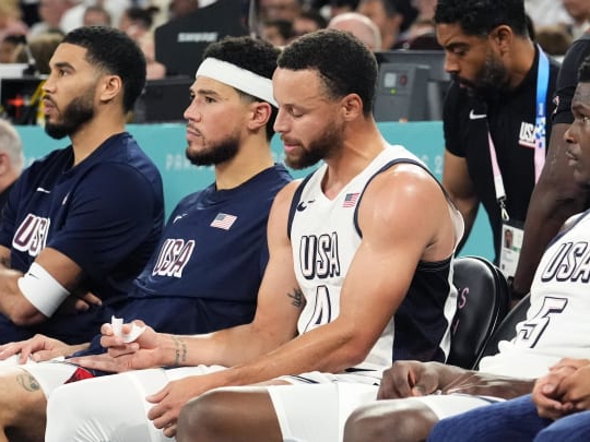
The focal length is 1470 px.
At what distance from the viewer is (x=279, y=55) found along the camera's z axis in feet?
17.1

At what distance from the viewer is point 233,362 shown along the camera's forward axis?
477 centimetres

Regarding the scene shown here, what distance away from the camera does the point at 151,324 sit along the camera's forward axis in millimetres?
5073

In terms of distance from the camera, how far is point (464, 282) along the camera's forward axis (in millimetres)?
4716

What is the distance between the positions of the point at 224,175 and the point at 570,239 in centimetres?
149

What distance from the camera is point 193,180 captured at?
7.38m

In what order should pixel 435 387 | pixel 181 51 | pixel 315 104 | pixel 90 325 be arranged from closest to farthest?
pixel 435 387 → pixel 315 104 → pixel 90 325 → pixel 181 51

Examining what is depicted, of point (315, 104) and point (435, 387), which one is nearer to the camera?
point (435, 387)

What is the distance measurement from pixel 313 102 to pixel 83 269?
1276 millimetres

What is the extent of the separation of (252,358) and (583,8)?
5.67 metres

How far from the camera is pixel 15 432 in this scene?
4.81 m

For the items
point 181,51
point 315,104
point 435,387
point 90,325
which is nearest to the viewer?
point 435,387

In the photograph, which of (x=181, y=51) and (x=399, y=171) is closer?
(x=399, y=171)

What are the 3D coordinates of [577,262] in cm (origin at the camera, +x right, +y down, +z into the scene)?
(79, 12, 411)

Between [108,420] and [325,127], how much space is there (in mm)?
1127

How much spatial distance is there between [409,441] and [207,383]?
0.98 metres

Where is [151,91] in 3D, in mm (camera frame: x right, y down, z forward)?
(-797, -721, 8176)

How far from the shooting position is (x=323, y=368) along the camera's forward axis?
4.29 meters

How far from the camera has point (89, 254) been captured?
541 centimetres

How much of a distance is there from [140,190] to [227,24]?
279 centimetres

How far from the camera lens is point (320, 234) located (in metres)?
4.56

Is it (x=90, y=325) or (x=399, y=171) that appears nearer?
(x=399, y=171)

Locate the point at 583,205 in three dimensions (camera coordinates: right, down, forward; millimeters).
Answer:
(982, -52, 5003)
